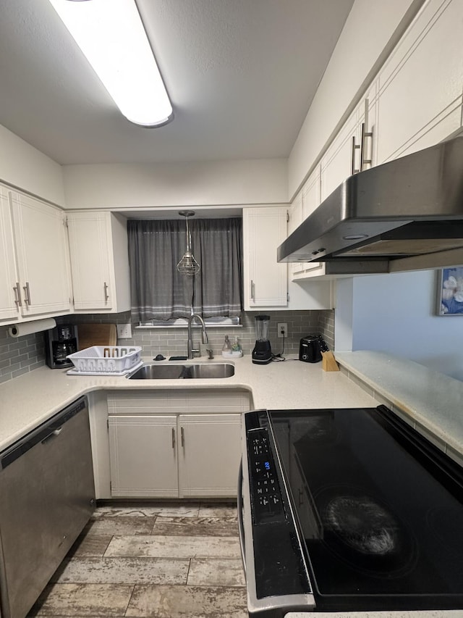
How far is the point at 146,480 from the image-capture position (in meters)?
1.82

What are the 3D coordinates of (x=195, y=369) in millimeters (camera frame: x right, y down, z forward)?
(-302, 513, 2223)

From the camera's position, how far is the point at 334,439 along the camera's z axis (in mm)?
1091

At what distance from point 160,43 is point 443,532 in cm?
182

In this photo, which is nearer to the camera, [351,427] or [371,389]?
[351,427]

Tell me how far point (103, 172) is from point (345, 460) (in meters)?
2.36

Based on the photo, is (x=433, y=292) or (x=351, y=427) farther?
(x=433, y=292)

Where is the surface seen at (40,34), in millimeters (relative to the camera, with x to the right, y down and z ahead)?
(-696, -998, 958)

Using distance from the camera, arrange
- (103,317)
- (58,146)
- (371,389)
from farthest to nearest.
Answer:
1. (103,317)
2. (58,146)
3. (371,389)

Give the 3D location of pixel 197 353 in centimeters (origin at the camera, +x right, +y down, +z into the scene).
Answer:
(-31, 40, 236)

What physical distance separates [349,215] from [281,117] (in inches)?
53.5

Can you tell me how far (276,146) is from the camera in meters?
1.80

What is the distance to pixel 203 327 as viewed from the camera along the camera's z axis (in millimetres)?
2293

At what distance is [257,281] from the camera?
80.7 inches

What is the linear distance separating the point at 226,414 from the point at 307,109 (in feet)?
6.18

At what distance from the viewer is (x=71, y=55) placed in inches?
41.1

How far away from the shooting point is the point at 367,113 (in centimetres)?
86

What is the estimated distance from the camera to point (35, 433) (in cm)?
129

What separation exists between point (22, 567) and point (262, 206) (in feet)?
7.92

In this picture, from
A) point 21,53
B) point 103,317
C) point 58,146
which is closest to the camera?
point 21,53

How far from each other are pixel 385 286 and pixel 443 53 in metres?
2.15

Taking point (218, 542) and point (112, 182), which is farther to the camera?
point (112, 182)

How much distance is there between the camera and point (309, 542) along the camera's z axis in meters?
0.65
